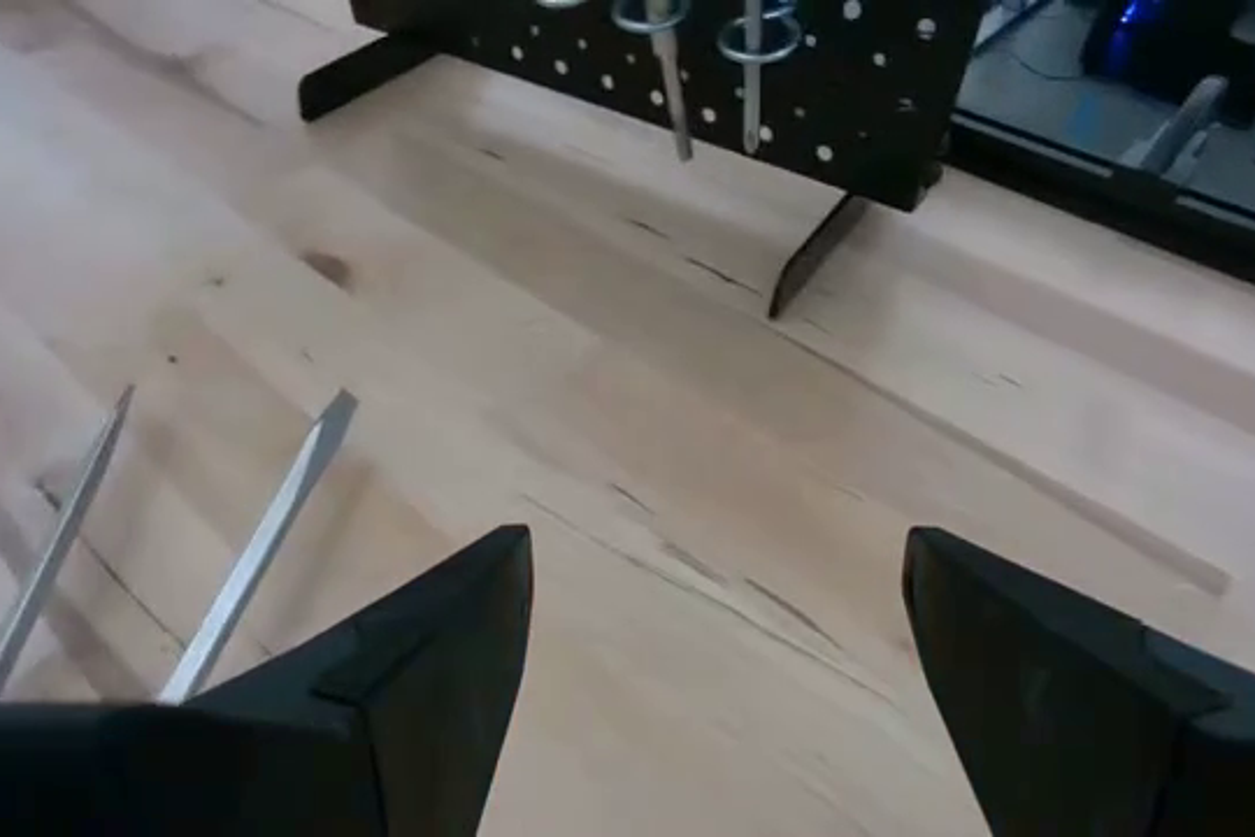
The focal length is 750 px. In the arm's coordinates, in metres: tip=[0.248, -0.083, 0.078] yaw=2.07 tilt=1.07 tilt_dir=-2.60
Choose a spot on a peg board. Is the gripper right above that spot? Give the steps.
Peg board: pixel (863, 89)
Spot straight below the gripper: (726, 748)
Error right in the picture ≈ 0.059 m
Error up in the picture ≈ 0.197 m
Picture right, in the arm's axes = (cos(yaw), sin(yaw)) = (cos(2.07), sin(2.07)) = (-0.479, 0.878)
Picture up, in the arm's axes = (-sin(yaw), cos(yaw)) = (-0.878, -0.479)
Move = error right * picture right + error up * picture up = 0.059 * (-0.479, 0.878) + 0.197 * (-0.878, -0.479) = (-0.201, -0.043) m
Target = tip + move = (0.248, -0.083) + (-0.201, -0.043) = (0.047, -0.126) m
Distance to move = sqrt((-0.201)^2 + (-0.043)^2) = 0.206 m
Lined up (within 0.02 m)? 0.206 >= 0.02, so no
